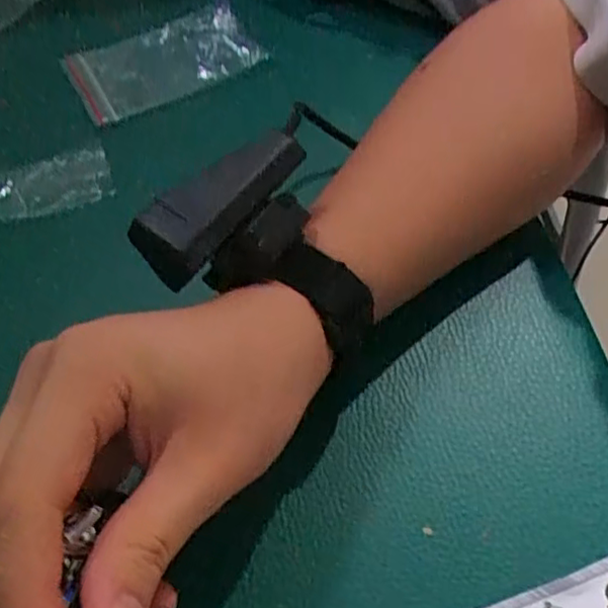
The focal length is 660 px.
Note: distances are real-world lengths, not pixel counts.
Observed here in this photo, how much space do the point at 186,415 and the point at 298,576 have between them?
10.0 centimetres

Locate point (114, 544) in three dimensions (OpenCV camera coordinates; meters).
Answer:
(-0.052, 0.066, 0.178)

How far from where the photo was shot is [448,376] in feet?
0.99

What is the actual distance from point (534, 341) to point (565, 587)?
0.11 m

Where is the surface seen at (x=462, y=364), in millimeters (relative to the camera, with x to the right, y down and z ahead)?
(74, 28, 306)

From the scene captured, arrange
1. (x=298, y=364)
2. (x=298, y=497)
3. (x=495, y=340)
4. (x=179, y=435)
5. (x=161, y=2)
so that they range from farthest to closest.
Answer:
(x=161, y=2) → (x=495, y=340) → (x=298, y=497) → (x=298, y=364) → (x=179, y=435)

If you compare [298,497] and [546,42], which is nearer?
[298,497]

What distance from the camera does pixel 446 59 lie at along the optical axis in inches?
12.84

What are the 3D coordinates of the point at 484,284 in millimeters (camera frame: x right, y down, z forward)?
(89, -9, 325)

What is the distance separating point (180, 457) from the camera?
196 mm

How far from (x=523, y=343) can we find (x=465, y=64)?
0.14 meters

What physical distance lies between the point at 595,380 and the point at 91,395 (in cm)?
22.3

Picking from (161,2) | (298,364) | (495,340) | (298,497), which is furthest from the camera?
(161,2)

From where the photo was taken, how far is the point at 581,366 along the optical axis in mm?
301

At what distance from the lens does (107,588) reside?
0.17m

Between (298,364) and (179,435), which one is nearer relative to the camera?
(179,435)

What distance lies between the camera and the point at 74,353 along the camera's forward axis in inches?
7.50

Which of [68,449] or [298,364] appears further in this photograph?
[298,364]

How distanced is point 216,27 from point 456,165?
0.19m

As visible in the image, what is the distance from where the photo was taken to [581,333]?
30.9cm

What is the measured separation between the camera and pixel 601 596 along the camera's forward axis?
242 millimetres

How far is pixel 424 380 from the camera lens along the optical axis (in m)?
0.30

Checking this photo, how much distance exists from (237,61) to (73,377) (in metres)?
0.30
